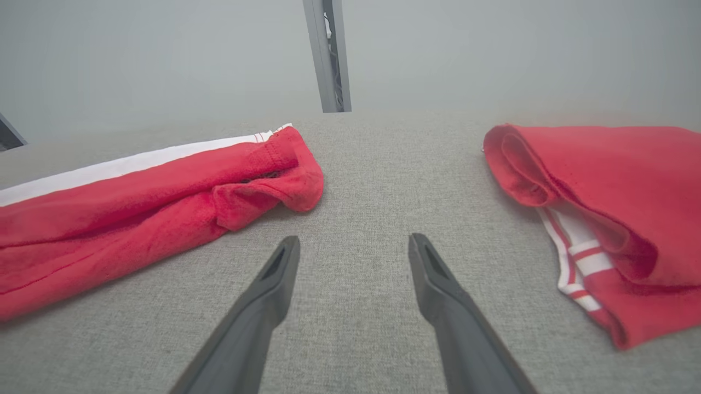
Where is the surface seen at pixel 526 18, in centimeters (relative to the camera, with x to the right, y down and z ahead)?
(32.9, -37.3, 48.9)

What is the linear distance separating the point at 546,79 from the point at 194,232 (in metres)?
0.70

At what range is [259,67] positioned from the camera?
24.02 inches

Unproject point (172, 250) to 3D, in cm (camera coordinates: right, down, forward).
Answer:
(-11.6, 2.1, 17.4)

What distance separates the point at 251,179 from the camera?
20.1 centimetres

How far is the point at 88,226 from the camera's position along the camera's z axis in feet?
0.57

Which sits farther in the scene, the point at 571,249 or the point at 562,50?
the point at 562,50

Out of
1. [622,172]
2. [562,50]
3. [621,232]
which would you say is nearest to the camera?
[621,232]

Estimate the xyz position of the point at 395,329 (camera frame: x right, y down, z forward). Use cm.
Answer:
(2.2, 5.5, 13.3)

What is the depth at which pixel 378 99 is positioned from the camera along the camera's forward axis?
633 millimetres

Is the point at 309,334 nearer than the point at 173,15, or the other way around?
the point at 309,334

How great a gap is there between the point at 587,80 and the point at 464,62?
26.1cm

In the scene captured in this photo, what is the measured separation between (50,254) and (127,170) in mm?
79

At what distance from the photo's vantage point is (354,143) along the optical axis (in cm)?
27.5

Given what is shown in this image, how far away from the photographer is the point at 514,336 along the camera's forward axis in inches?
4.95

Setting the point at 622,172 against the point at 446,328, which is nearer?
the point at 446,328

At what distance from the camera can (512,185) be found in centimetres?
18.2

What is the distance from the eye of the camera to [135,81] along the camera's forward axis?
65.5 centimetres

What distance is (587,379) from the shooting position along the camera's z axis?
111 mm

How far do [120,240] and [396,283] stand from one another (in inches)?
6.84

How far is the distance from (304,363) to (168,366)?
0.226 feet

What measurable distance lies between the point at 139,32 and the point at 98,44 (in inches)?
4.83

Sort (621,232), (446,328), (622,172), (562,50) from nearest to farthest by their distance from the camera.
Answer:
(446,328), (621,232), (622,172), (562,50)
